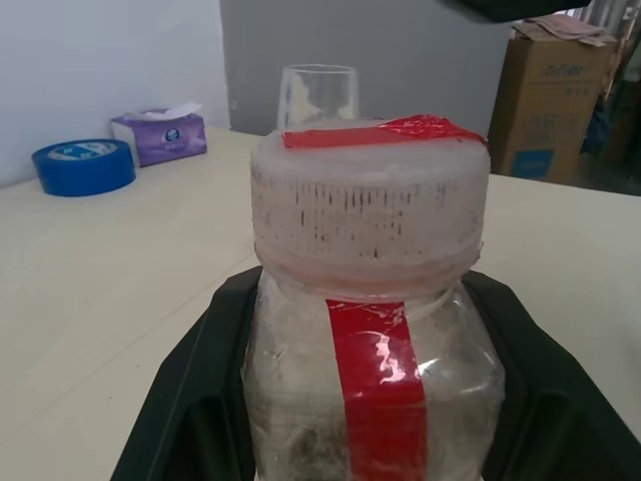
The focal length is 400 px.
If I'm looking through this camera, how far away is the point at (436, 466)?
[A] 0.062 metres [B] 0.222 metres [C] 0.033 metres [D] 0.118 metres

A

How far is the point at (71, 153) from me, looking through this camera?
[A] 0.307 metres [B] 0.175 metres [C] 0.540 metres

C

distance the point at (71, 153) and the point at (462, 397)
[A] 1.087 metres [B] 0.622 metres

B

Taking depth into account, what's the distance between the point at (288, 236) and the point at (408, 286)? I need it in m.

0.020 metres

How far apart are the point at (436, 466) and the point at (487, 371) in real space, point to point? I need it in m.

0.017 metres

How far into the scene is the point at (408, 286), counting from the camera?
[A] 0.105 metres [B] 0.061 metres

B

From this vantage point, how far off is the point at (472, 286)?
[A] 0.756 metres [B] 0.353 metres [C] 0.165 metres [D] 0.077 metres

D

